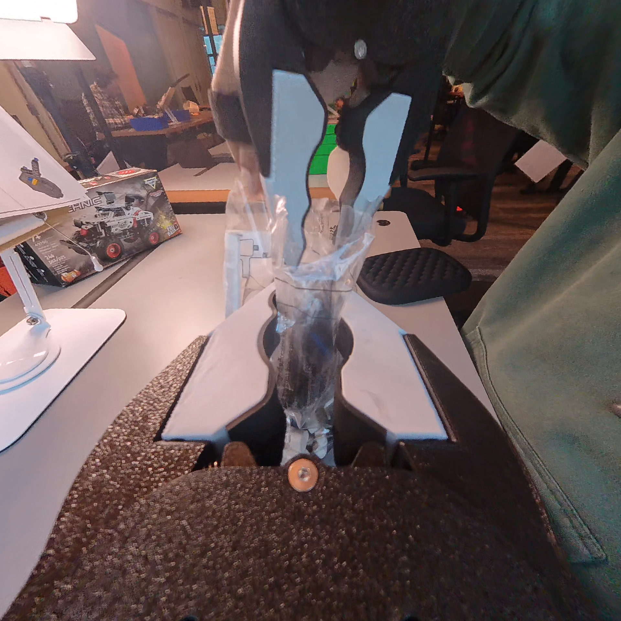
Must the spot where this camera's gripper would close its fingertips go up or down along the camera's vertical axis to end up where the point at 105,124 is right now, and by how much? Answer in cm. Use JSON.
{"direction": "up", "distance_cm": 45.2}

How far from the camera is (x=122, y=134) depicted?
245.8 cm

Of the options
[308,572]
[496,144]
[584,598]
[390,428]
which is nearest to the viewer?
[308,572]

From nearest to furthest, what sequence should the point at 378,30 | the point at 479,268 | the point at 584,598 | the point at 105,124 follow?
the point at 378,30
the point at 584,598
the point at 105,124
the point at 479,268

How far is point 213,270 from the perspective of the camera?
50.4 centimetres

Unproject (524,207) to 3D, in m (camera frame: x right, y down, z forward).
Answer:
(2.012, -0.972, 2.450)

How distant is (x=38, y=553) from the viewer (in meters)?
0.20

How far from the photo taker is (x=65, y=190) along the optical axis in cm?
34.4

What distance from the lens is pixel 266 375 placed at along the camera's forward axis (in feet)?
0.26

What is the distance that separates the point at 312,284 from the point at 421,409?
0.188 feet

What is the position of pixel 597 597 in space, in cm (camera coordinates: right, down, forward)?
(19.8, 19.7, 17.9)

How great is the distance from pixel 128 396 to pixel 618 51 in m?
0.56

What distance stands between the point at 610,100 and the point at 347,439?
0.37 m

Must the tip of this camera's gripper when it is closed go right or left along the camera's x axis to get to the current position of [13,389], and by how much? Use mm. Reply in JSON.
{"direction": "left", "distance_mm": 356}

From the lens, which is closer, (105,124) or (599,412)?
(599,412)

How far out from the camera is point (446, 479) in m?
0.06

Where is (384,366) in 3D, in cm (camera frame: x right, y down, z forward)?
(2.3, 1.8, 8.3)

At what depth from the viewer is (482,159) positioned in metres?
1.03

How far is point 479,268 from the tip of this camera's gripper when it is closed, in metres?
1.92

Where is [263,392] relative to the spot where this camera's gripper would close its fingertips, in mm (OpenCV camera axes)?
(-13, 38, -79)

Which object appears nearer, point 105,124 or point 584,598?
point 584,598

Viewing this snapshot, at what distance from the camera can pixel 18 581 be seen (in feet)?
0.62

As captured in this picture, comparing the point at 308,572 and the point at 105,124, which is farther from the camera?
the point at 105,124

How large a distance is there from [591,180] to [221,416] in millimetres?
351

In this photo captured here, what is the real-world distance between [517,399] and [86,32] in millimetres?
938

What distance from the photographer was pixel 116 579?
0.04 meters

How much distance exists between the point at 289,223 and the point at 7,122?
0.43 meters
